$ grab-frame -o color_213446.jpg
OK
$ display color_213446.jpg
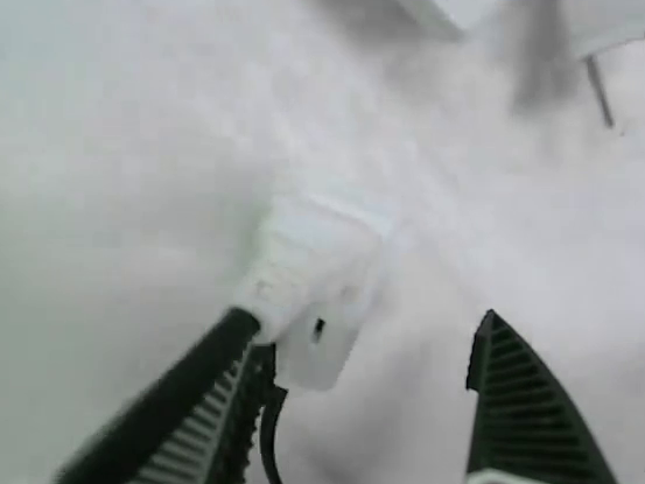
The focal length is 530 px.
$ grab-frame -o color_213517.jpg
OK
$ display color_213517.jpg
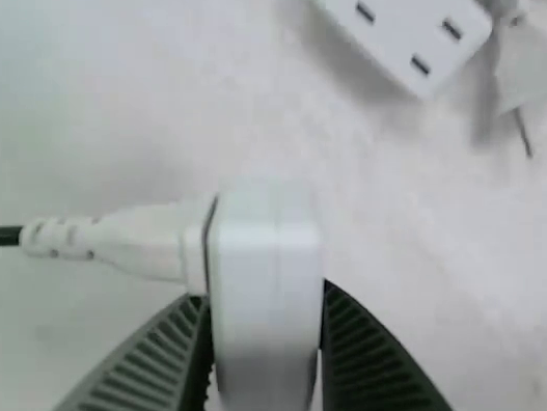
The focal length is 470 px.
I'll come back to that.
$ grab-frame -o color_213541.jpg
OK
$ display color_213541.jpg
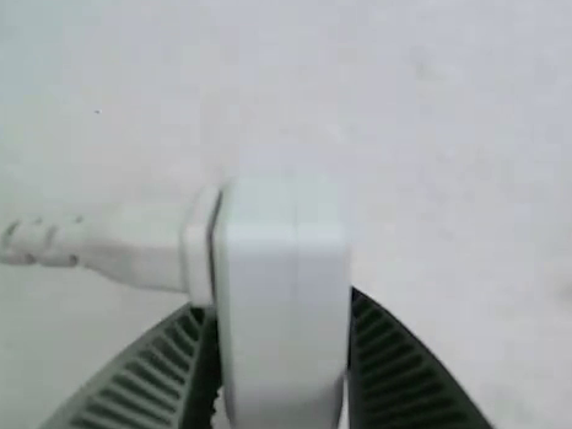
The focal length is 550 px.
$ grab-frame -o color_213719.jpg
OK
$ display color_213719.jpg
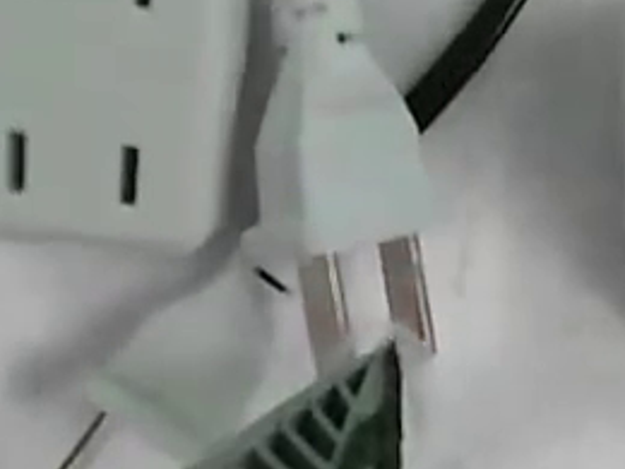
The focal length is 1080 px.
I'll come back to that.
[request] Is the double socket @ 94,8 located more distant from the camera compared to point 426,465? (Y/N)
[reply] N
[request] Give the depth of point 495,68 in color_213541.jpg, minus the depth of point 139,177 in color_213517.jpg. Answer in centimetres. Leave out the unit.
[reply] -3.7
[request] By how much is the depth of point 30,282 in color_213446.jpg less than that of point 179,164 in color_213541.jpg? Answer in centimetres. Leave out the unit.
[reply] 4.1
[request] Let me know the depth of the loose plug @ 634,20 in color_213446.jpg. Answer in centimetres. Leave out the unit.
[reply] 10.9
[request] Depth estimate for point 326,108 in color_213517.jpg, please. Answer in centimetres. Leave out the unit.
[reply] 17.6
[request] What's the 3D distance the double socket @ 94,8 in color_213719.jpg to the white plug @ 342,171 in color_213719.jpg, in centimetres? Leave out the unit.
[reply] 3.3
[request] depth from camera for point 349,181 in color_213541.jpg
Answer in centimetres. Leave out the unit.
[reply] 17.5
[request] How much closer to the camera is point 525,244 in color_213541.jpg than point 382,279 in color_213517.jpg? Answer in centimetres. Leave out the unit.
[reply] 3.6
